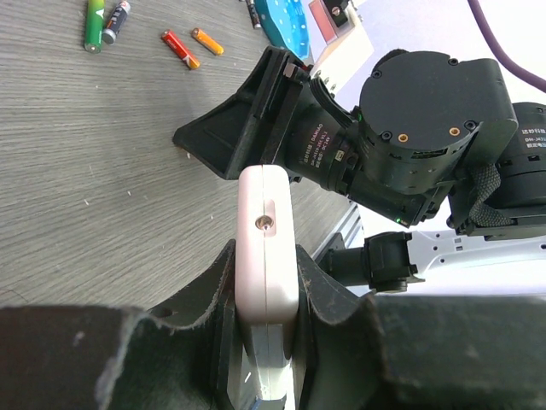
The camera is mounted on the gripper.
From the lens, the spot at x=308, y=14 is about 74 cm away.
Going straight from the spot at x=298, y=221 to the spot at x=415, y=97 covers 36 cm.
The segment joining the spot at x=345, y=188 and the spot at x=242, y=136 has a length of 8 cm.
